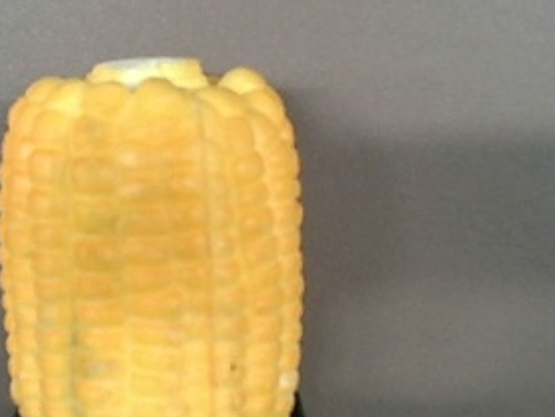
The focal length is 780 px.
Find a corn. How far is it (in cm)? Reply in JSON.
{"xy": [149, 207], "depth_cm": 11.4}
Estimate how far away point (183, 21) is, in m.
0.151
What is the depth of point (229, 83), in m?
0.127
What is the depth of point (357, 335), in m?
0.158
